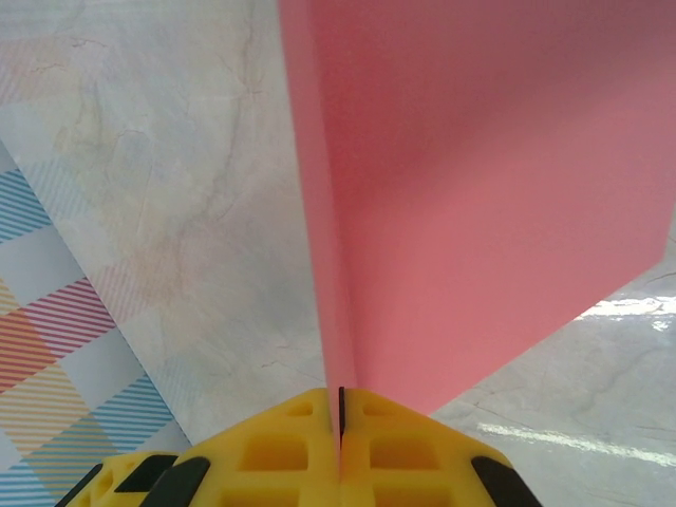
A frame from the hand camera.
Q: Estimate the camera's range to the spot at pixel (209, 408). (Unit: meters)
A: 0.468 m.
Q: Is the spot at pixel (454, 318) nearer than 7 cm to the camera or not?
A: no
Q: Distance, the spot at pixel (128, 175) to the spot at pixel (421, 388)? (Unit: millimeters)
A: My estimate is 271 mm.
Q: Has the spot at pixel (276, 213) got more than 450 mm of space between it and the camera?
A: no
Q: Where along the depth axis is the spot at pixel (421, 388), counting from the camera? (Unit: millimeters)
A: 187 mm.
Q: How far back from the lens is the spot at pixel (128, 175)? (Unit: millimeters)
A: Roughly 322 mm from the viewpoint.
